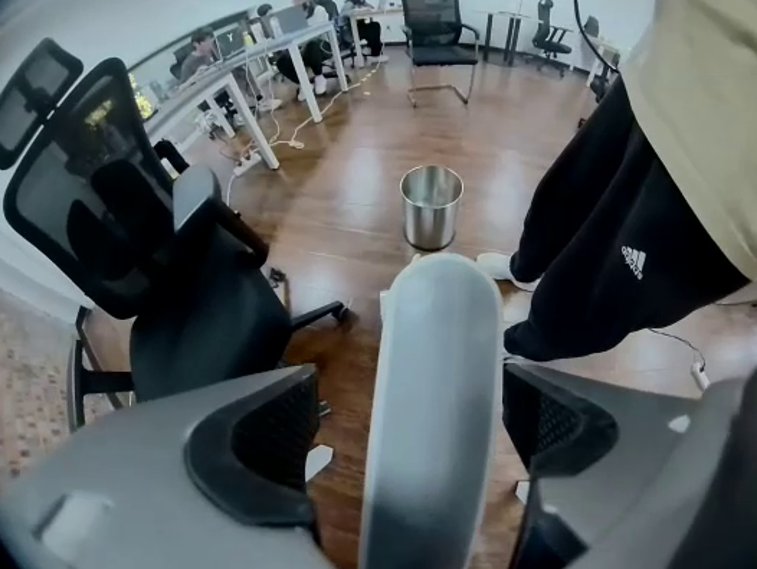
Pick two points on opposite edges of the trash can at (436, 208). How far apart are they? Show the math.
Actual span ≈ 19.4 cm
Opposite edges: (403, 208), (456, 208)
Span in pixels = 456 - 403 = 53 px
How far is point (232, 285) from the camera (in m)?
0.37
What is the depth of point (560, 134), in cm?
142.8
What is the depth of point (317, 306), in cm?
88.2
